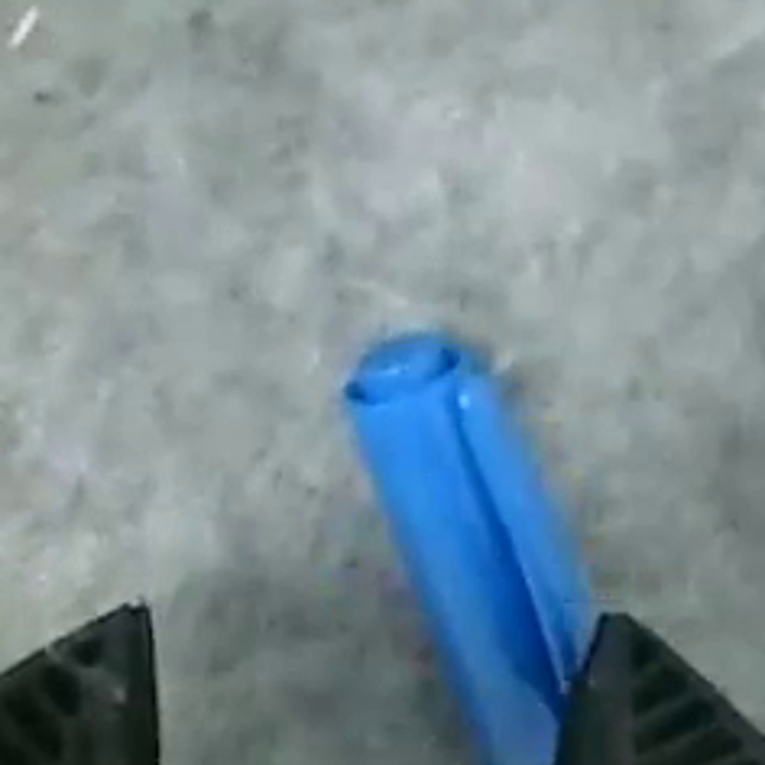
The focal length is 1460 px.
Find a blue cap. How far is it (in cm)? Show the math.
Pixel: (494, 565)
Endpoints: (413, 579), (561, 523)
Apparent size = sqrt((561 - 413)^2 + (579 - 523)^2) = 158 px
Actual size: about 1.4 cm
Distance = focal length * actual size / apparent size = 1460 * 1.4 / 158 = 12.9 cm
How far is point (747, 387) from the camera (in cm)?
13.4
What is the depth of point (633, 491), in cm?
13.6
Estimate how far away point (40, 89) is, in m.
0.119
